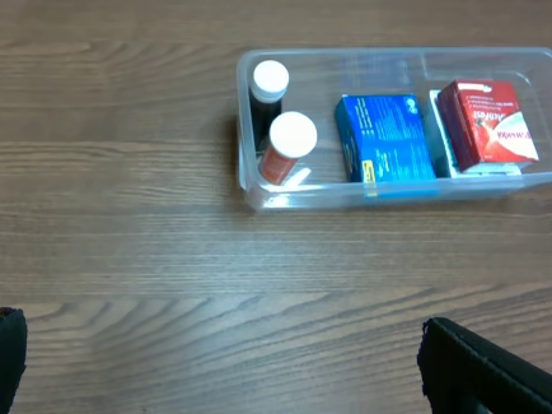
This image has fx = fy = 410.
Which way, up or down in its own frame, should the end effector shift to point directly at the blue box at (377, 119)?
The gripper should go down.
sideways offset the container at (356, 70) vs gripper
Just about 12.9 cm right.
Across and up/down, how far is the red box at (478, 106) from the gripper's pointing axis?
It's 24.6 cm right and 3.2 cm down.
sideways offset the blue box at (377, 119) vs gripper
Just about 15.9 cm right.
